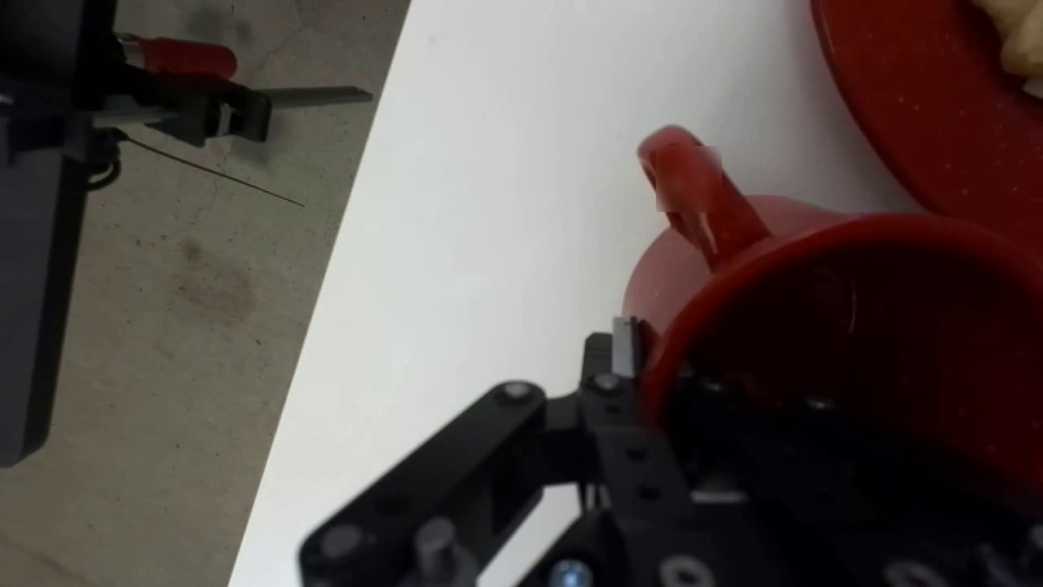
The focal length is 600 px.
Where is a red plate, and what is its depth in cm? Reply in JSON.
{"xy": [947, 115], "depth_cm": 17.8}
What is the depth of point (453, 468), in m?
0.10
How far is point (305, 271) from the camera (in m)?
1.49
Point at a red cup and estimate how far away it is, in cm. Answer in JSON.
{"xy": [867, 311], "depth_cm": 20.2}
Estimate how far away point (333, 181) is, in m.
1.38
